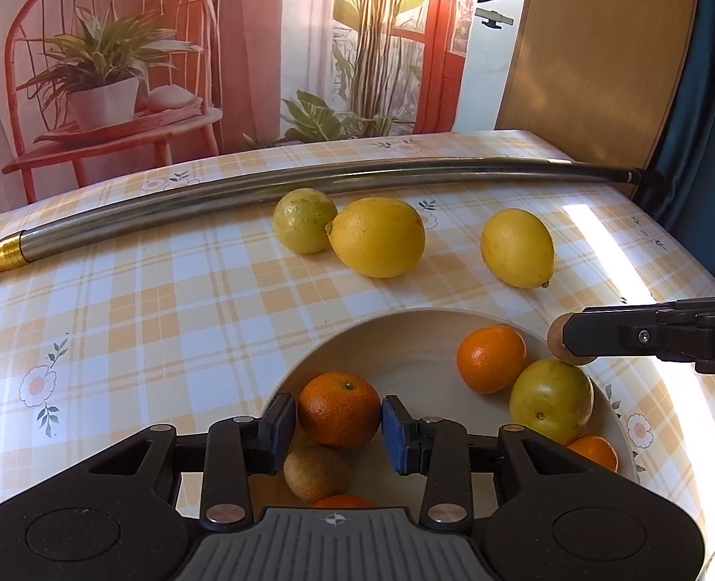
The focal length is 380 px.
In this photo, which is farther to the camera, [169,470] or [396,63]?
[396,63]

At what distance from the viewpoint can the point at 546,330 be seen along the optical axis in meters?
0.246

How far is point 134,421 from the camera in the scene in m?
0.165

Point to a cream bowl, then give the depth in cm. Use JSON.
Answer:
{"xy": [393, 336], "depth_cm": 20.2}

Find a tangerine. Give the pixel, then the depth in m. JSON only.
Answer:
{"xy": [337, 401], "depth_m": 0.149}

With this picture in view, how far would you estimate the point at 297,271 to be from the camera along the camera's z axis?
0.853ft

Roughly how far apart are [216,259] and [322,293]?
8.3cm

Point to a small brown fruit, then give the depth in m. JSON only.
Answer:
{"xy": [315, 472], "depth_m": 0.137}

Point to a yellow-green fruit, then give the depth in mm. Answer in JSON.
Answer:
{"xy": [552, 406], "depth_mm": 154}

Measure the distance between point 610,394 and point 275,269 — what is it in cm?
25.2

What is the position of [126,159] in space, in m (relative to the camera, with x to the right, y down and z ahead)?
(-0.434, -0.258, 0.589)

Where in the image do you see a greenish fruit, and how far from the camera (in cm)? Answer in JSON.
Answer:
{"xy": [304, 220], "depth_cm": 25.3}

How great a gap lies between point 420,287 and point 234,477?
209 mm

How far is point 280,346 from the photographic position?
0.213m

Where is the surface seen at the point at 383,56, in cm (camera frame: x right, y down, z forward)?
(5.7, -45.5, 62.8)

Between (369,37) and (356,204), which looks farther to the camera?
(369,37)

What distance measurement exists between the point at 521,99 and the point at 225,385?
27.41 inches

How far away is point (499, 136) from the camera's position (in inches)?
21.52

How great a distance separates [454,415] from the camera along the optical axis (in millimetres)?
186

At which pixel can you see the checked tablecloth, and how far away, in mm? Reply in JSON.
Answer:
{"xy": [141, 301], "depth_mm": 224}

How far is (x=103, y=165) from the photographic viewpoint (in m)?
0.575

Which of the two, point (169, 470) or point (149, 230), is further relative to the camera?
point (149, 230)

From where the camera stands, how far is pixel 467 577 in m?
0.042
